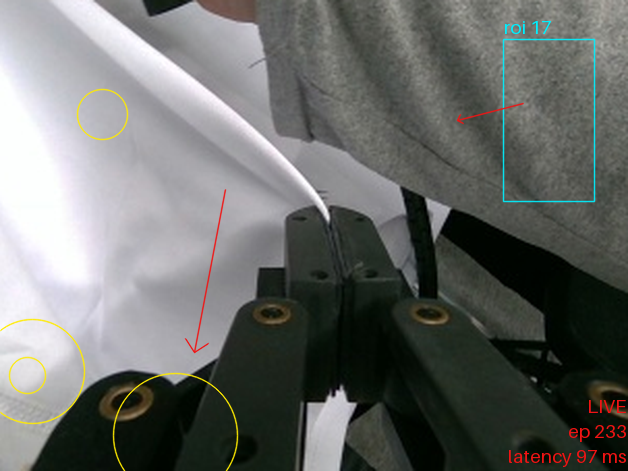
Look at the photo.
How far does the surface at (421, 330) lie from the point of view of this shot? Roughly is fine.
7cm.
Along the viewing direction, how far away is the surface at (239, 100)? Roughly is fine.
26cm.
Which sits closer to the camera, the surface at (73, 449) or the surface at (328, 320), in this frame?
The surface at (73, 449).
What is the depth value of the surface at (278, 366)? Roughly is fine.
6cm.
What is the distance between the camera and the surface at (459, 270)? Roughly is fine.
133cm.
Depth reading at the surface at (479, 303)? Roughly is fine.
131cm.
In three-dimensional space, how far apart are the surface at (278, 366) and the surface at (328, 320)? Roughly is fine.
2cm.
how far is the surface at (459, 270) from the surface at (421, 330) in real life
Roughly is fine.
132cm.
